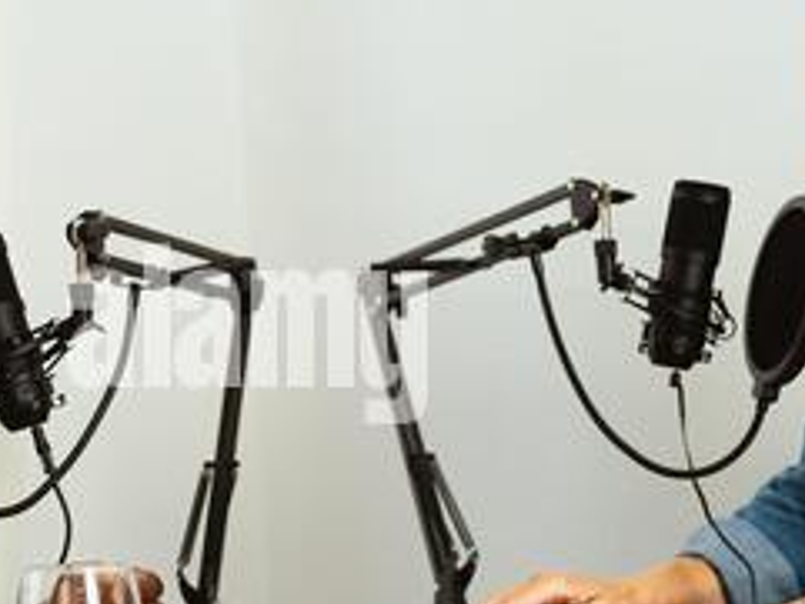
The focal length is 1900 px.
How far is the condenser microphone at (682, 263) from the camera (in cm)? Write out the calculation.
Edges: (714, 183), (677, 370)
True size across the line of sight ≈ 17.0 cm
Size in pixels = √((714 - 677)² + (370 - 183)²) = 191 px
Distance = focal length · true size / size in pixels = 1900 · 17.0 / 191 = 169.1 cm
